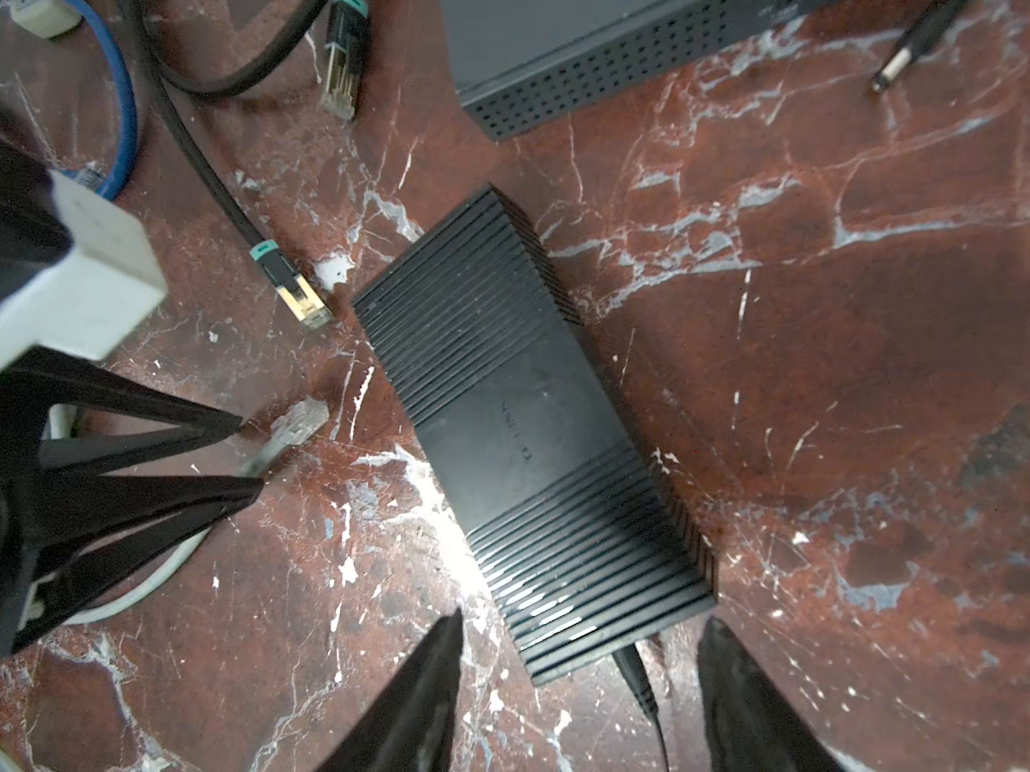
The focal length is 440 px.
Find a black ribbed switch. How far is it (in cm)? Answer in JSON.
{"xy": [533, 428], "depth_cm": 13.9}
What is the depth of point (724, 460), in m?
0.148
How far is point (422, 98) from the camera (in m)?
0.177
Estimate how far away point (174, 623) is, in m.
0.227
